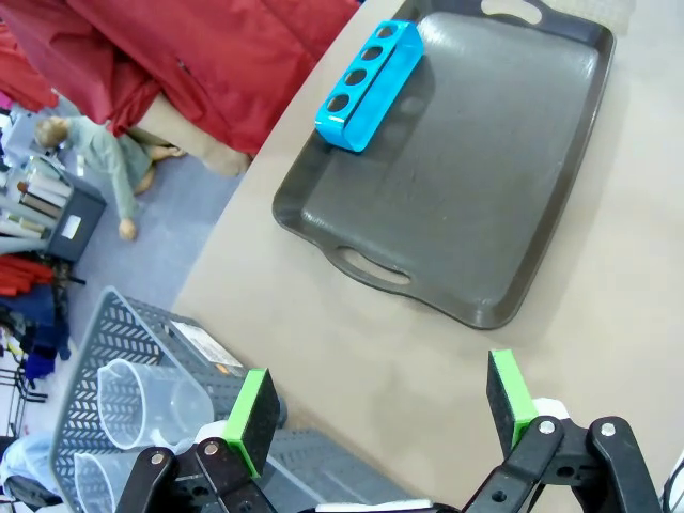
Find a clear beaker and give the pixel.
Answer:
(149, 398)

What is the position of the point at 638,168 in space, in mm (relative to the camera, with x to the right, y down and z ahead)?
(295, -95, 303)

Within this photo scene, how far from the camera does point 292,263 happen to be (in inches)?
17.24

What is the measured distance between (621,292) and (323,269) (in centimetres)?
30.3

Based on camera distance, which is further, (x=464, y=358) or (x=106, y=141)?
(x=106, y=141)

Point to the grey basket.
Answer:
(134, 330)

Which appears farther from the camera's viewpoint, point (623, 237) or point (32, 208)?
point (32, 208)

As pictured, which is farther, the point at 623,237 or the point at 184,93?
the point at 184,93

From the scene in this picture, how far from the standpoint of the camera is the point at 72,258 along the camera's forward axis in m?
2.290

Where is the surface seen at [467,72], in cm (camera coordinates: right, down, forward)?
(14.5, -22.5, 40.5)

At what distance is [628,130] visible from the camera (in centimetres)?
31.4

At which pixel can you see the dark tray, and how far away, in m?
[471, 215], 0.362 m

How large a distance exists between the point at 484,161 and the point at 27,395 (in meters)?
3.284

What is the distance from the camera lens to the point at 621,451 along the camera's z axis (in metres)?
0.066

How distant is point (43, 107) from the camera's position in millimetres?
1696

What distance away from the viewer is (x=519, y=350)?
0.316 metres

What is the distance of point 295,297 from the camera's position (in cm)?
42.5

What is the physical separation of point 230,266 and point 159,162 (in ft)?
6.883

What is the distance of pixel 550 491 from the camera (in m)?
0.266

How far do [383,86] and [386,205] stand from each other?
5.53 inches
